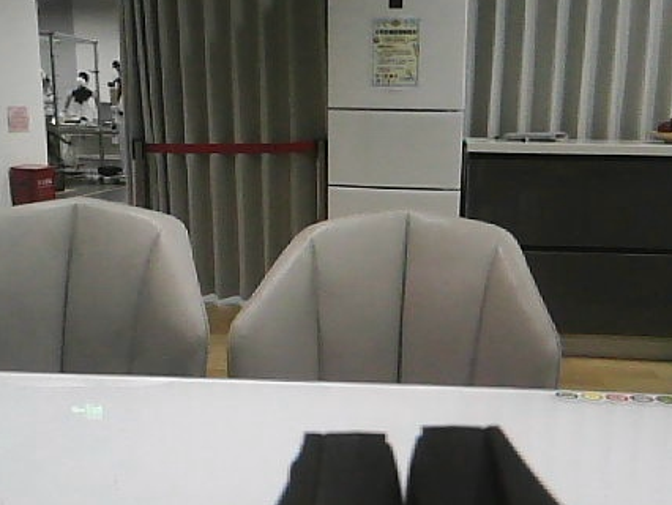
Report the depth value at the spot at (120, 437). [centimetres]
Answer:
76.3 centimetres
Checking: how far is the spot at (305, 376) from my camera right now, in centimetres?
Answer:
116.3 centimetres
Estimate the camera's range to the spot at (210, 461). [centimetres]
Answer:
71.0 centimetres
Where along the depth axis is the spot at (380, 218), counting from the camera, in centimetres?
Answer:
123.7 centimetres
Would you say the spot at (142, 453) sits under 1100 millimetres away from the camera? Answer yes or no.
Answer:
yes
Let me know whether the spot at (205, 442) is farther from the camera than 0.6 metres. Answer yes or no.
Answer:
yes
